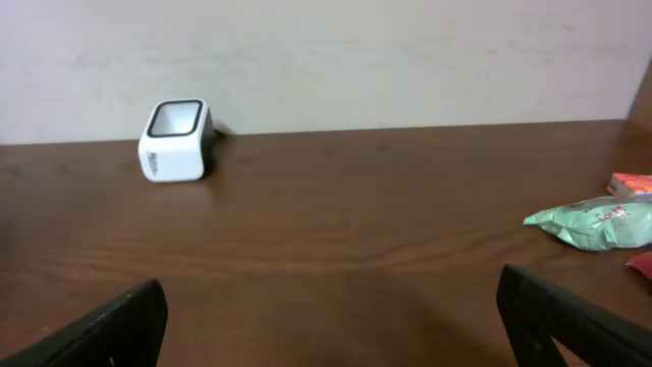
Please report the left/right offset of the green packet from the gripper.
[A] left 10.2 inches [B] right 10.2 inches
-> B
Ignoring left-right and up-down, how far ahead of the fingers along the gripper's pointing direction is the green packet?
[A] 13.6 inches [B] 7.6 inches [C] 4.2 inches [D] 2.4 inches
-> B
